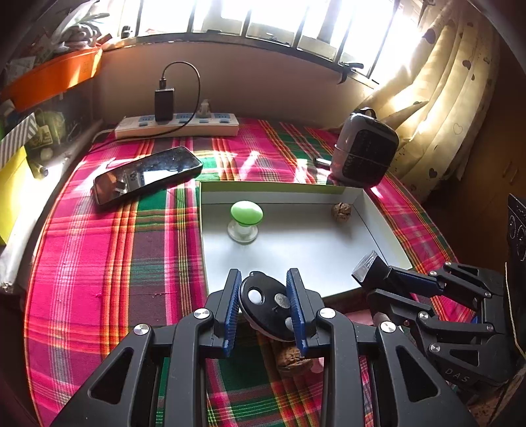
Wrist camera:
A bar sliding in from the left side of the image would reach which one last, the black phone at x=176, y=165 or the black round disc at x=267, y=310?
the black round disc

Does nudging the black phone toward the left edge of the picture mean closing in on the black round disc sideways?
no

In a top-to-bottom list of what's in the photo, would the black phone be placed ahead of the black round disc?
yes

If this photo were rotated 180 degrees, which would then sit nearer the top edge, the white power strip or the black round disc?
the black round disc

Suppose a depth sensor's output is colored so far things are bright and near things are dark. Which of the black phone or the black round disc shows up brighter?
the black phone

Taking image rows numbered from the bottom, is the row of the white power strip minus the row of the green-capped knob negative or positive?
positive

